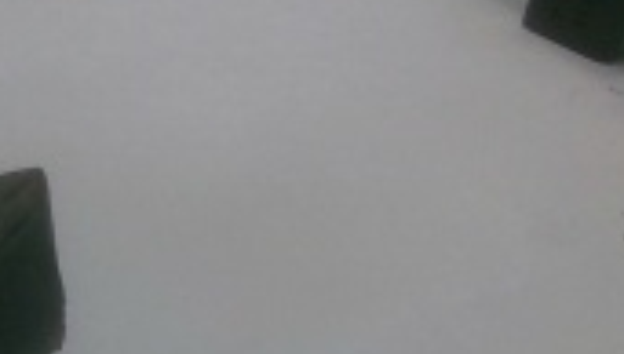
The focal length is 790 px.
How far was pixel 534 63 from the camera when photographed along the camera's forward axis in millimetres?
397

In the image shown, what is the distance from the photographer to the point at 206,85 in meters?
0.315

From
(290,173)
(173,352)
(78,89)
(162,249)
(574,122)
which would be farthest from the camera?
(574,122)

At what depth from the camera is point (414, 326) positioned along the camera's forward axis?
218mm

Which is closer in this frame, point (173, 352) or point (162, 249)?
point (173, 352)

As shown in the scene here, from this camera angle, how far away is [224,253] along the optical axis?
23.1 cm

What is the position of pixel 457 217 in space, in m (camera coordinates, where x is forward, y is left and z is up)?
(0.268, -0.050, -0.013)

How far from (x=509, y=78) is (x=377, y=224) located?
152mm

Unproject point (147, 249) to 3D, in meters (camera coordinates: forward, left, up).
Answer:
(0.226, 0.046, -0.020)

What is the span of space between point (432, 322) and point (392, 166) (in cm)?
8.1

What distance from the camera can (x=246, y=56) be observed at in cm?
34.3

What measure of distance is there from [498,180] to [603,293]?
6.3 cm

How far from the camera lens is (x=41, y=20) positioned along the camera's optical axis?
33.9cm

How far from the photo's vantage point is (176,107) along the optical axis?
0.296m

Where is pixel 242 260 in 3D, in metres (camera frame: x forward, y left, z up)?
(0.229, 0.020, -0.024)

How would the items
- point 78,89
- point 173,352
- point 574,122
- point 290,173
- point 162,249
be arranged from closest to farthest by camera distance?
point 173,352, point 162,249, point 290,173, point 78,89, point 574,122

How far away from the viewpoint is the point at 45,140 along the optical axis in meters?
0.263

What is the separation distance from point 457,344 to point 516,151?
120 mm

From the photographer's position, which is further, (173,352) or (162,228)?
(162,228)

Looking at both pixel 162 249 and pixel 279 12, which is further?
pixel 279 12

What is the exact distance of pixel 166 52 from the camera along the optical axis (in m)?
0.334

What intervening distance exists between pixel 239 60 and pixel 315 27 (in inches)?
2.42

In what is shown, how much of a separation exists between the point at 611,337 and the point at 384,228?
0.247ft
